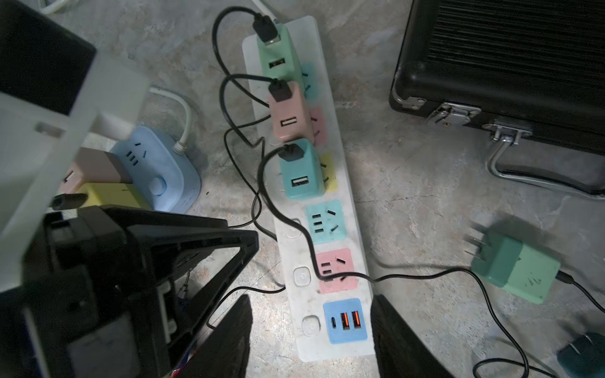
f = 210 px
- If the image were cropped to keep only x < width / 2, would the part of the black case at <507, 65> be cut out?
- yes
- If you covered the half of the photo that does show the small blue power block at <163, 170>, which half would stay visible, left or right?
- right
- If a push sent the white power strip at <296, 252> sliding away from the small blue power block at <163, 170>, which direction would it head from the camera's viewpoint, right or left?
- right
